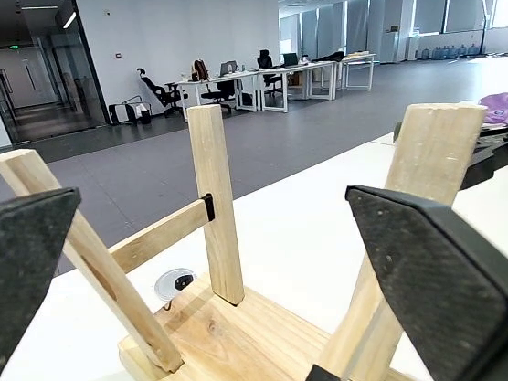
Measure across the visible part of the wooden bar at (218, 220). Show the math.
Physical size ≈ 21.3 cm
Edge pixels: (203, 106), (229, 302)
Size in the image = √((229 − 203)² + (302 − 106)²) = 198 px
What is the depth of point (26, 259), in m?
0.069
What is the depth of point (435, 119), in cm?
16.1
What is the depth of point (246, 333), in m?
0.274
